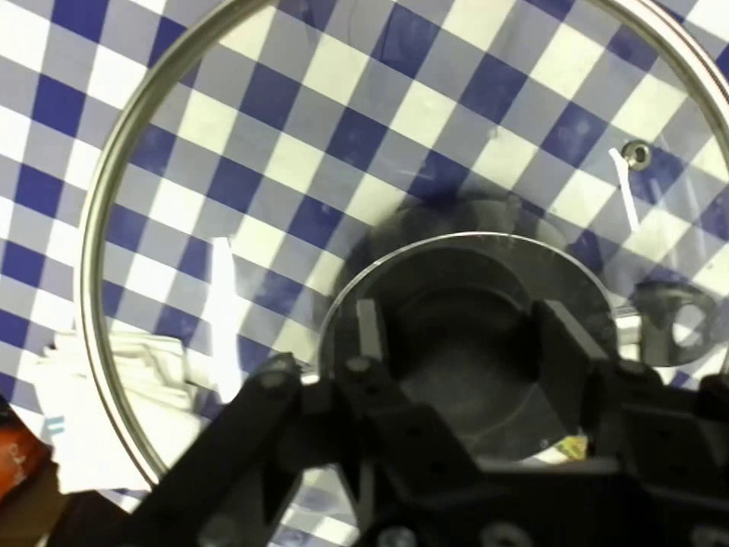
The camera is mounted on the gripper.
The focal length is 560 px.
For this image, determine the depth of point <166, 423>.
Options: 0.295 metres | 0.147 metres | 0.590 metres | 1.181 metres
0.590 metres
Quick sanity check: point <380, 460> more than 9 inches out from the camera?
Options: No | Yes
No
